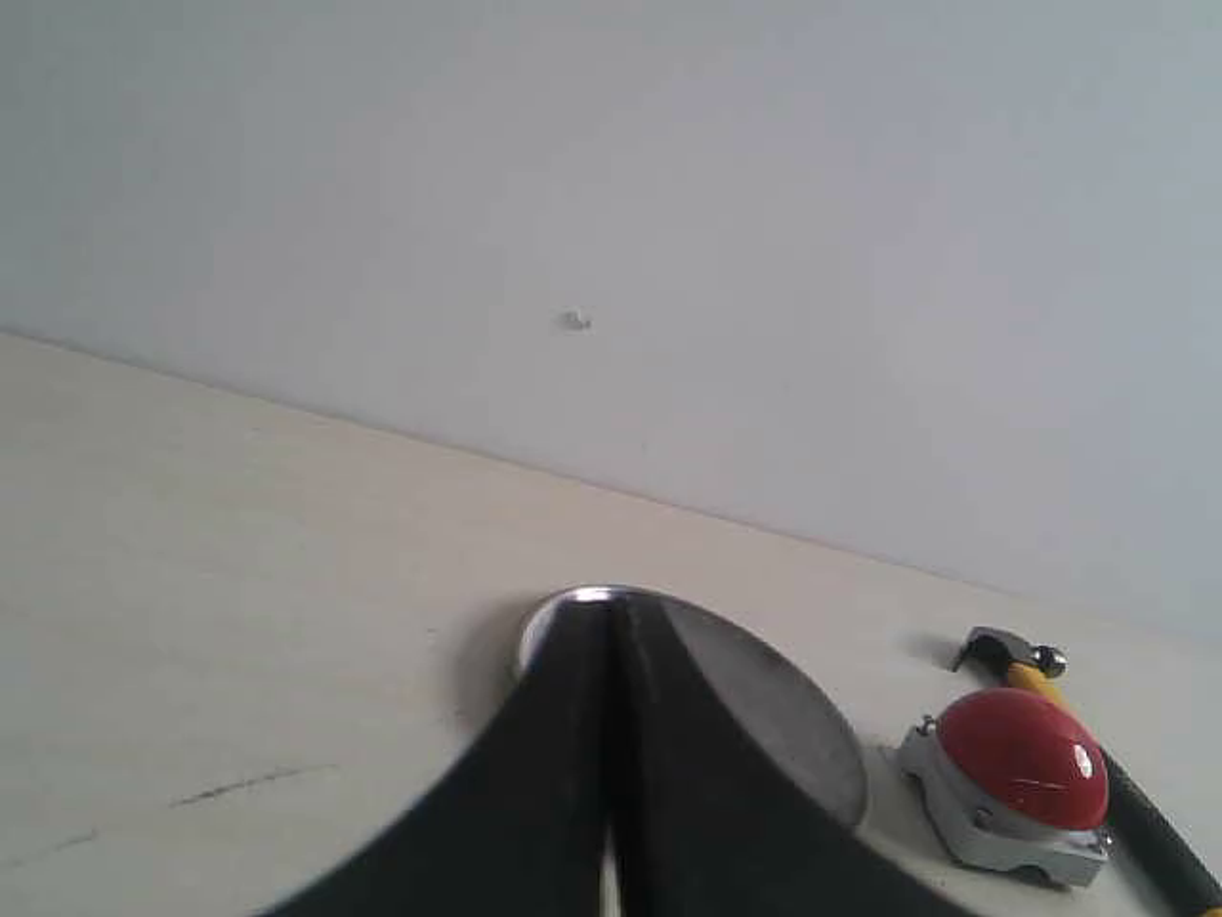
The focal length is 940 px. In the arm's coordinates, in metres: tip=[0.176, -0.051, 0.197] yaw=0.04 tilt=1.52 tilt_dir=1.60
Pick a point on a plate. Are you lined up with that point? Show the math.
Plate: pixel (793, 726)
Spot straight below the gripper: below the picture
Gap right in the picture ~ 0.199 m
Gap up in the picture ~ 0.321 m
Picture right, in the arm's axes = (cos(yaw), sin(yaw)) = (cos(0.04), sin(0.04)) = (0.999, 0.040)
Picture up, in the arm's axes = (-sin(yaw), cos(yaw)) = (-0.040, 0.999)
Move = gap right * picture right + gap up * picture up = 0.199 * (0.999, 0.040) + 0.321 * (-0.040, 0.999) = (0.186, 0.329) m
New position = tip + move = (0.176, -0.051) + (0.186, 0.329) = (0.362, 0.278) m
Length of the move = sqrt(0.186**2 + 0.329**2) = 0.378 m
Lined up (within 0.02 m)? 0.378 >= 0.02, so no
